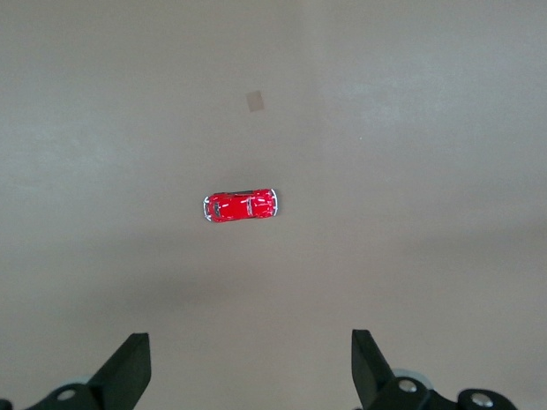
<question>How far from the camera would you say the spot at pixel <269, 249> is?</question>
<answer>Close to 565 millimeters.</answer>
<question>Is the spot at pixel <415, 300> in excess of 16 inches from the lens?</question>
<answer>yes</answer>
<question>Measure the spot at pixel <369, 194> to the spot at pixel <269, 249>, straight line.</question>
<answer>approx 185 millimeters</answer>
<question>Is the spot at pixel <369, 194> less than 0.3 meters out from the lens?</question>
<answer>no</answer>
